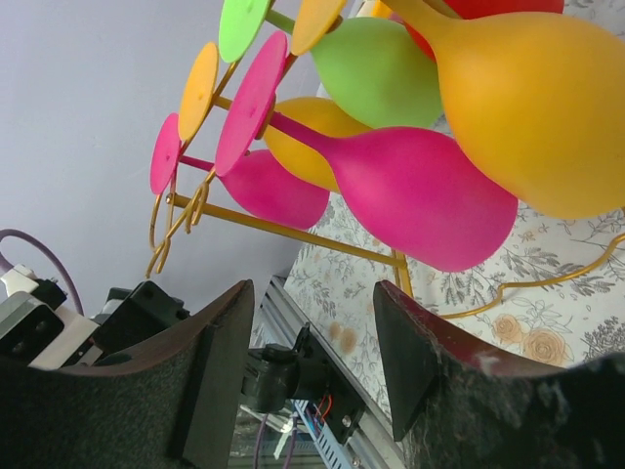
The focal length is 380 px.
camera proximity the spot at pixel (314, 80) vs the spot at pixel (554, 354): the spot at pixel (554, 354)
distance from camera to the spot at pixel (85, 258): 68.8 cm
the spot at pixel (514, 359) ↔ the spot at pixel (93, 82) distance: 71.3 cm
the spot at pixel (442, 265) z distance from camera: 24.6 cm
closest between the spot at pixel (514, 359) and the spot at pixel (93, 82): the spot at pixel (514, 359)
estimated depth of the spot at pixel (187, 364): 7.4 cm
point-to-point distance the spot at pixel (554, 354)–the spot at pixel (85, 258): 72.6 cm
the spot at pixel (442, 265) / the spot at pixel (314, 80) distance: 60.9 cm
